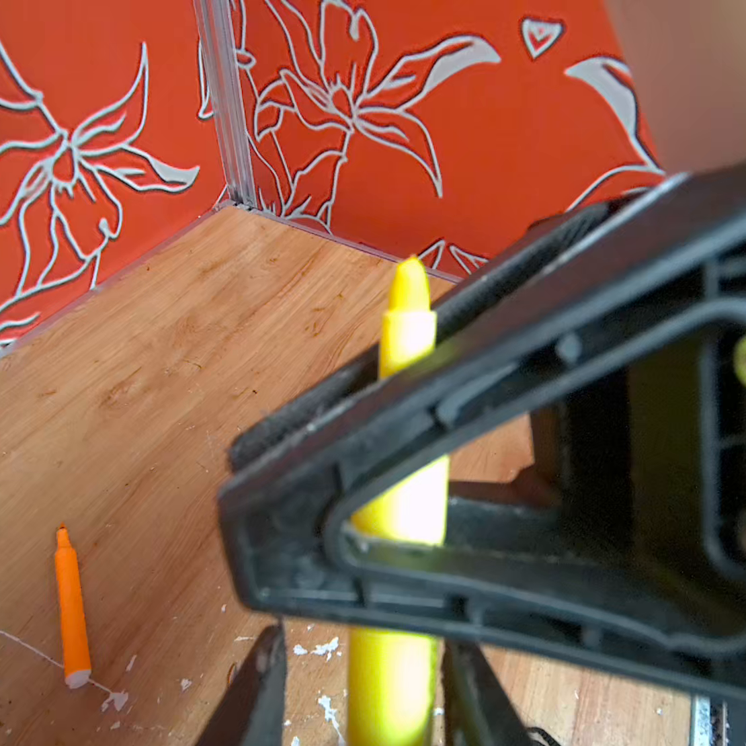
Suppose I rotate this shot 90° counterclockwise to make it portrait. Will the orange pen at (65,556) sit higher or lower in the frame than the yellow pen at (392,659)? lower
Which has fewer pixel columns between it and the image's right edge: the yellow pen at (392,659) or the orange pen at (65,556)? the yellow pen
